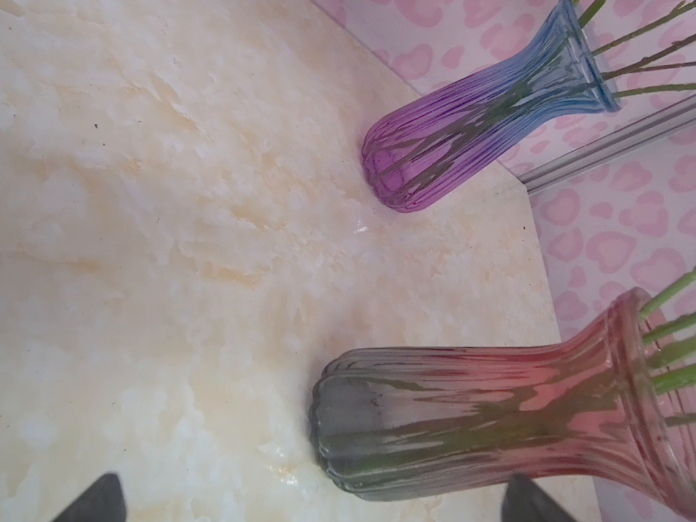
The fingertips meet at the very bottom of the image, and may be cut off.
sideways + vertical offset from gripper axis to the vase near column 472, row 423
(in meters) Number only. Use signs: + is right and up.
(0.095, -0.098)
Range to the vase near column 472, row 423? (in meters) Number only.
0.239
